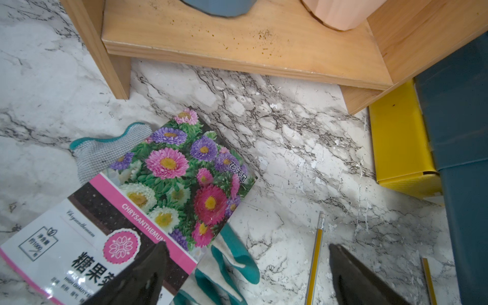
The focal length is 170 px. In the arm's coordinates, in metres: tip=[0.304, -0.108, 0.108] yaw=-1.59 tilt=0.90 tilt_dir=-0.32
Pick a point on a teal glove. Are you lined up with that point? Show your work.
Teal glove: pixel (197, 290)
Where the gripper would land if lowered straight down: (217, 242)
Error right in the image ≈ -0.015 m
Error up in the image ≈ -0.033 m
Image right, in the arm's axes = (cos(yaw), sin(yaw)) = (cos(-1.59), sin(-1.59)) = (-0.019, -1.000)
Image up, in the arm's axes = (-sin(yaw), cos(yaw)) = (1.000, -0.019)
Move = error right * image right + error up * image up = -0.015 * (-0.019, -1.000) + (-0.033) * (1.000, -0.019) = (-0.033, 0.016) m
Target = tip + move = (0.304, -0.108) + (-0.033, 0.016) = (0.271, -0.092) m
Distance to move = sqrt((-0.033)^2 + 0.016^2) = 0.037 m
Lined up (within 0.02 m)? 0.037 >= 0.02, so no
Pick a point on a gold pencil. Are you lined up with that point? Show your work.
Gold pencil: pixel (321, 226)
Where the gripper would land if lowered straight down: (217, 242)
Error right in the image ≈ 0.138 m
Error up in the image ≈ 0.015 m
Image right, in the arm's axes = (cos(yaw), sin(yaw)) = (cos(-1.59), sin(-1.59)) = (-0.019, -1.000)
Image up, in the arm's axes = (-sin(yaw), cos(yaw)) = (1.000, -0.019)
Move = error right * image right + error up * image up = 0.138 * (-0.019, -1.000) + 0.015 * (1.000, -0.019) = (0.012, -0.138) m
Target = tip + move = (0.304, -0.108) + (0.012, -0.138) = (0.316, -0.246) m
Distance to move = sqrt(0.012^2 + (-0.138)^2) = 0.139 m
Lined up (within 0.02 m)? 0.139 >= 0.02, so no
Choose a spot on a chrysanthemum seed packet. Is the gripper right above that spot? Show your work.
Chrysanthemum seed packet: pixel (168, 194)
Where the gripper would land if lowered straight down: (217, 242)
Error right in the image ≈ -0.049 m
Error up in the image ≈ 0.039 m
Image right, in the arm's axes = (cos(yaw), sin(yaw)) = (cos(-1.59), sin(-1.59)) = (-0.019, -1.000)
Image up, in the arm's axes = (-sin(yaw), cos(yaw)) = (1.000, -0.019)
Move = error right * image right + error up * image up = -0.049 * (-0.019, -1.000) + 0.039 * (1.000, -0.019) = (0.040, 0.048) m
Target = tip + move = (0.304, -0.108) + (0.040, 0.048) = (0.344, -0.060) m
Distance to move = sqrt(0.040^2 + 0.048^2) = 0.062 m
Lined up (within 0.02 m)? 0.062 >= 0.02, so no
